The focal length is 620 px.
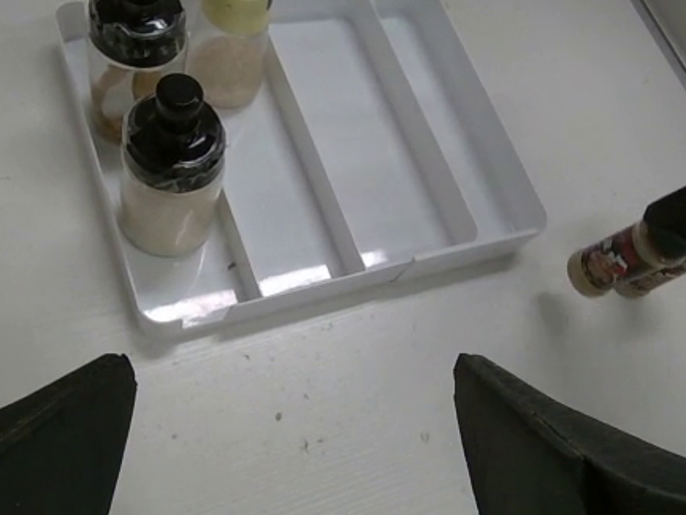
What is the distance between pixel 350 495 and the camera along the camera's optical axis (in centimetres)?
40.5

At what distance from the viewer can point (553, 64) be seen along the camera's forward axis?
0.659 meters

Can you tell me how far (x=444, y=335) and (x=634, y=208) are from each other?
0.851ft

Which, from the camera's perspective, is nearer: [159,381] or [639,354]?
[159,381]

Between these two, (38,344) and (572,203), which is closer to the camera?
(38,344)

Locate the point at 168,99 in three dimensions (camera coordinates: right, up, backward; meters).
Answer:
(-0.090, 0.081, -0.322)

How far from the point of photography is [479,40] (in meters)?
0.636

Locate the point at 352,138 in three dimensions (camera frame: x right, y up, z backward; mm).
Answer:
(7, 99, -529)

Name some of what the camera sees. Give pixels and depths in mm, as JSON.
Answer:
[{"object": "yellow-capped jar", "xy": [236, 29], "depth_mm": 434}]

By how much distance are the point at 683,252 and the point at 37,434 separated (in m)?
0.420

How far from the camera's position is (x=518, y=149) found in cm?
59.1

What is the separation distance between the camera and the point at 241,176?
1.576ft

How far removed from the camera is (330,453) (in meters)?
0.413

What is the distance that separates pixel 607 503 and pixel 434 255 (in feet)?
1.290

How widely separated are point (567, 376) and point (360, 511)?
0.209 metres

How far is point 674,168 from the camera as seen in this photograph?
0.649 m

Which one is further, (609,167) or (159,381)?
(609,167)

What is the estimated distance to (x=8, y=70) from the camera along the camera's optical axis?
0.459m
